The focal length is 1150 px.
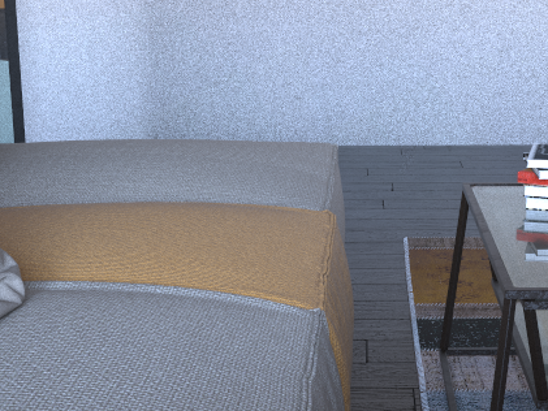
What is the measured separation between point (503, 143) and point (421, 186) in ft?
3.34

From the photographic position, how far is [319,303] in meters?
1.75

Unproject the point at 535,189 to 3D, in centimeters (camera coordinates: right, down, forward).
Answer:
(49, -3, 211)

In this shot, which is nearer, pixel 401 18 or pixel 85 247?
pixel 85 247

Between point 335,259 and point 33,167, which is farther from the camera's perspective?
point 33,167

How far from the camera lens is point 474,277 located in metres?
3.09

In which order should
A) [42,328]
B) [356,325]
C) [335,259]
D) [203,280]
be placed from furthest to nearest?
[356,325], [335,259], [203,280], [42,328]

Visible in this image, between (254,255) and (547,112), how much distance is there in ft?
11.5

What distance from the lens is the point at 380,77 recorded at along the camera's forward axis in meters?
5.17

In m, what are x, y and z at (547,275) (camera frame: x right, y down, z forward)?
(0.41, 0.10, 1.69)

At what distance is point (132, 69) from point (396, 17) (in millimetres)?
1203

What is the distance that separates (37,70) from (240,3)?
96cm

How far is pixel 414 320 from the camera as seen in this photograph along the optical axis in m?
2.75

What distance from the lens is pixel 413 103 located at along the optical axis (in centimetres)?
518

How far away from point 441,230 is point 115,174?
1.36 m

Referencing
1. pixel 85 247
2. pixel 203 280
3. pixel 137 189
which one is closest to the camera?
pixel 203 280

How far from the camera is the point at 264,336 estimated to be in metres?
1.55

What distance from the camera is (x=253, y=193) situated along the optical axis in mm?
2513

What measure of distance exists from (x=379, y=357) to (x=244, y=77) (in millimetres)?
2851

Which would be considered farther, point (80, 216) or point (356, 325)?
point (356, 325)

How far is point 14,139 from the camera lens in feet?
17.7

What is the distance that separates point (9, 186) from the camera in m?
2.57

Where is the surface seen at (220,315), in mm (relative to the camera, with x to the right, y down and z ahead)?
(-72, 150, 1595)
